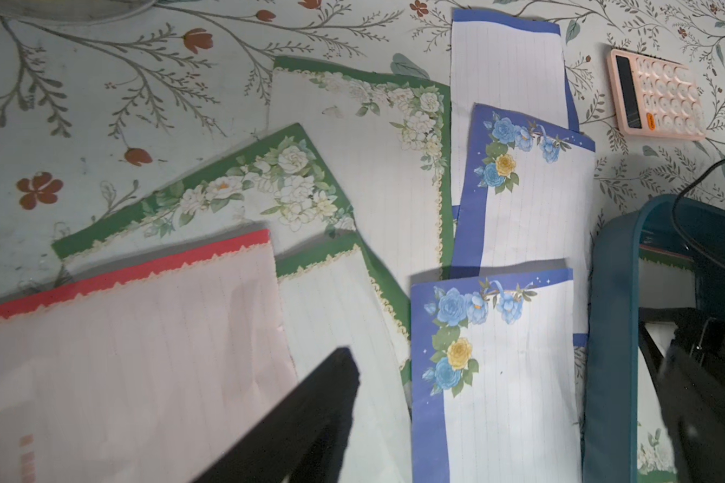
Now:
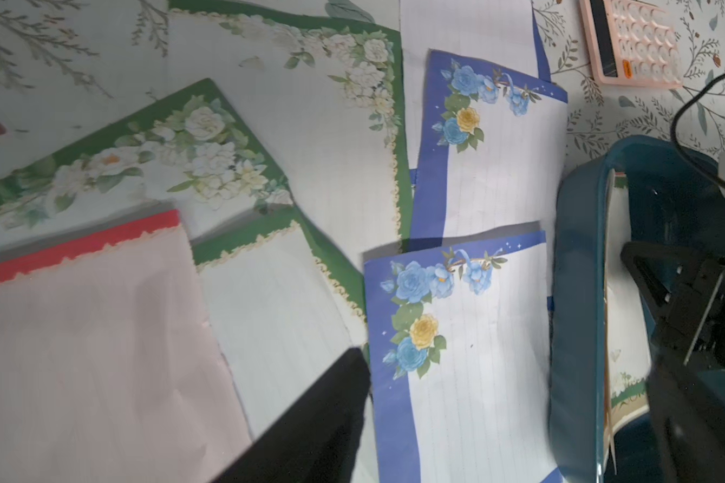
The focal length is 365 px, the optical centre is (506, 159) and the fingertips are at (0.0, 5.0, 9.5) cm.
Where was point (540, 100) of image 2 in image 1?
[570, 149]
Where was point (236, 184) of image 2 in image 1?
[312, 210]
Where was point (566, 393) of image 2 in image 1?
[600, 437]
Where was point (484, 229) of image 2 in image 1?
[516, 262]
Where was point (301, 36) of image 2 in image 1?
[371, 89]
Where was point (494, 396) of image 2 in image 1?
[521, 424]
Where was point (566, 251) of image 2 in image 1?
[603, 296]
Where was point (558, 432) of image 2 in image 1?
[592, 476]
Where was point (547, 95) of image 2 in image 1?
[576, 145]
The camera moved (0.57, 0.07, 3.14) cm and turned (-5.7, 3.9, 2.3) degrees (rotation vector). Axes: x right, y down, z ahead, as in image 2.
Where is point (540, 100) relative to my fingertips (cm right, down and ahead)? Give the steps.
Match in image 1: (570, 149)
Lens distortion: small, but non-square pixels can throw off triangulation
Estimated depth: about 29.5 cm
Right of the camera: about 2.8 cm
Down from the camera: about -4.4 cm
Offset = (right, down, depth) - fingertips = (2.8, -4.4, 29.5) - (0.0, 5.0, 9.5) = (2.8, -9.4, 20.0) cm
Between the fingers? no
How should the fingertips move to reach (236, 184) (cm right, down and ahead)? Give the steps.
Match in image 1: (312, 210)
Lens distortion: small
Without the rotation = (312, 210) rotated by (5.7, -3.9, -2.3) degrees = (283, 183)
Parallax in x = 283 - 236 = 47 px
Pixels from centre = 283 - 506 = -223 px
Depth = (focal length * move right - pixels from centre * move ahead) / parallax = (365 * 0.57 - (-223) * 3.14) / 47 = (208.05 - (-700.22)) / 47 = 908.27 / 47 = 19.3 cm
Right of the camera = (x - centre x) * depth / focal length = (236 - 506) * 19.3 / 365 = -14.3 cm
Down from the camera = (y - centre y) * depth / focal length = (184 - 159) * 19.3 / 365 = 1.3 cm
Offset = (right, down, depth) - fingertips = (-14.3, 1.3, 19.3) - (0.0, 5.0, 9.5) = (-14.3, -3.7, 9.8) cm
Between the fingers? no
